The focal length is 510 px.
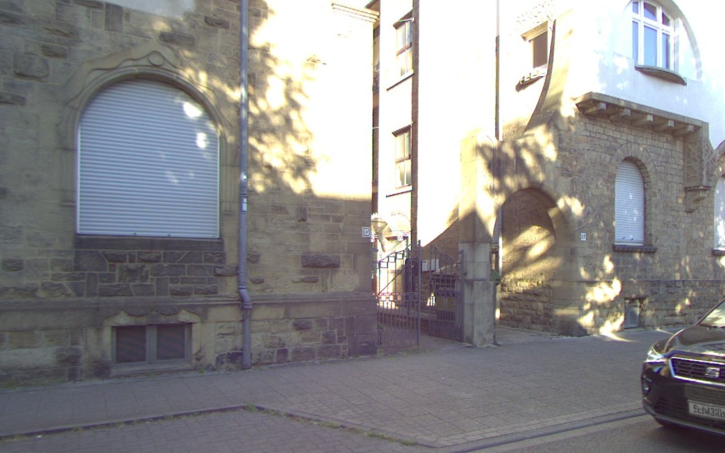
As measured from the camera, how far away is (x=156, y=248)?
7.07 metres

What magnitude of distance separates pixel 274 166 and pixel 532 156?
545cm

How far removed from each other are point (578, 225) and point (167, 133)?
834cm

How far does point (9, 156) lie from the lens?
20.9 ft

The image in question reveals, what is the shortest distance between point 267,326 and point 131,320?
1816mm

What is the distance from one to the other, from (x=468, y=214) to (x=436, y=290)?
166 cm

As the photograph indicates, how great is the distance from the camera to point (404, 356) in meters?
8.28

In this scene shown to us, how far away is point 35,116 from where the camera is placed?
6.52 meters

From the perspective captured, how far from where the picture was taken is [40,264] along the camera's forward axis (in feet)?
21.1

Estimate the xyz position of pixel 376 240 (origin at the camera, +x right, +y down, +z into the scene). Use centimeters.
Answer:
(52, 51, 1931)

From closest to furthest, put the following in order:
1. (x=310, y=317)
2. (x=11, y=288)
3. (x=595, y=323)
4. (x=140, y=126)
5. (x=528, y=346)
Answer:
(x=11, y=288)
(x=140, y=126)
(x=310, y=317)
(x=528, y=346)
(x=595, y=323)

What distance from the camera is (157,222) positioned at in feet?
23.8

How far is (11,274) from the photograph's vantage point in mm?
6269

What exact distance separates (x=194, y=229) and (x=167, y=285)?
2.87 ft

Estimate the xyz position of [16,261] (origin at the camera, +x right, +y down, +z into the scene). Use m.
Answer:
(-4.11, 0.41, 6.29)

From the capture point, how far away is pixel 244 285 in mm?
7504

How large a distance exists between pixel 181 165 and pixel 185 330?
2236mm

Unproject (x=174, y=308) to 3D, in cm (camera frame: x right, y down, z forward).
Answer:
(-254, 107, 701)

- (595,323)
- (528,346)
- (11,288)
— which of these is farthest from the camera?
(595,323)

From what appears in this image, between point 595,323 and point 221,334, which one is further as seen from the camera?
point 595,323

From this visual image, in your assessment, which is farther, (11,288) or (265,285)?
(265,285)

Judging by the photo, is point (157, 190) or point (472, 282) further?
point (472, 282)

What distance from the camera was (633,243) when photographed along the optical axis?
11.8m
